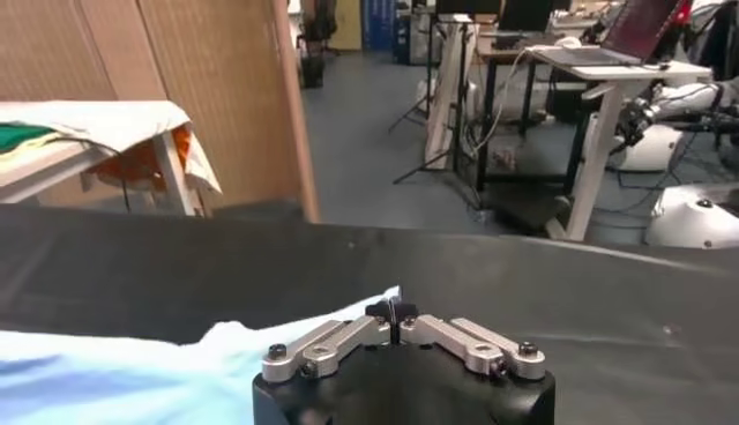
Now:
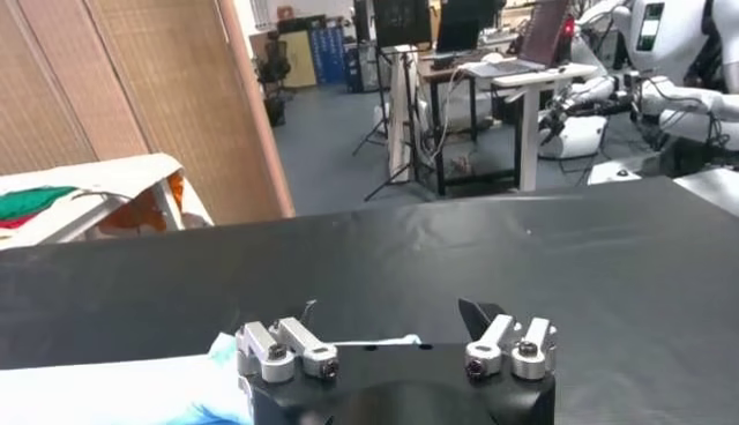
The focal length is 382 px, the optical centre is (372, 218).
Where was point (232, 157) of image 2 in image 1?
[256, 116]
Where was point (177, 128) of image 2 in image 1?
[199, 75]
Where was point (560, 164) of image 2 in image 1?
[619, 177]
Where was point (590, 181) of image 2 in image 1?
[660, 205]
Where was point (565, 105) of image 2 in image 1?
[648, 111]
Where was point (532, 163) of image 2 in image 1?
[597, 177]
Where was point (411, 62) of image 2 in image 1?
[471, 36]
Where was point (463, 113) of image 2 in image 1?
[516, 103]
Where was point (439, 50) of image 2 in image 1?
[501, 28]
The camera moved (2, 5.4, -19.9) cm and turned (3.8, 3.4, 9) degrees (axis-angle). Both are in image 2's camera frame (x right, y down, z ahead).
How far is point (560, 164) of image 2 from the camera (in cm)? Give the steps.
Same point in image 1: (619, 177)
Lens distortion: small
Without the rotation = (619, 177) rotated by (-3.8, -3.4, -9) degrees = (579, 169)
Shift in x = 579 − 560 = 19 px
Pixels from centre = 579 − 372 = 207 px
Depth = (focal length × move right − pixels from centre × move ahead) / shift = (382 × 2 − 207 × (-19.9)) / 19 = (764 − (-4119.3)) / 19 = 4883.3 / 19 = 257.0 cm
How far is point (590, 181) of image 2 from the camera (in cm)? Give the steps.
Same point in image 1: (660, 205)
Lens distortion: small
Without the rotation = (660, 205) rotated by (-3.8, -3.4, -9) degrees = (622, 189)
Shift in x = 622 − 590 = 32 px
Pixels from centre = 622 − 372 = 250 px
Depth = (focal length × move right − pixels from centre × move ahead) / shift = (382 × 2 − 250 × (-19.9)) / 32 = (764 − (-4975)) / 32 = 5739 / 32 = 179.3 cm
